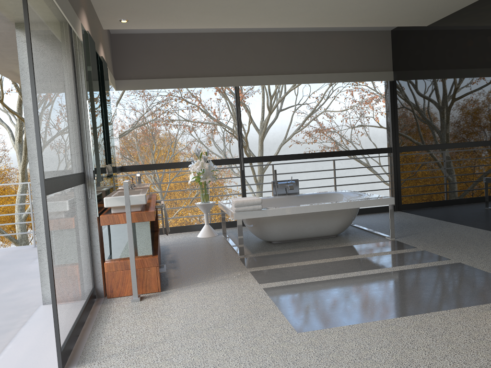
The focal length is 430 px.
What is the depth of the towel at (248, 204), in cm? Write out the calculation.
Endpoints: (231, 204), (262, 202)
True size ≈ 35.3 cm
Apparent size = √((262 - 231)² + (204 - 202)²) = 31 px
Distance = focal length × true size / apparent size = 430 × 35.3 / 31 = 489.6 cm
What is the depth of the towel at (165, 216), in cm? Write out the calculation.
Endpoints: (160, 200), (167, 235)
True size ≈ 38.4 cm
Apparent size = √((167 - 160)² + (235 - 200)²) = 36 px
Distance = focal length × true size / apparent size = 430 × 38.4 / 36 = 458.7 cm
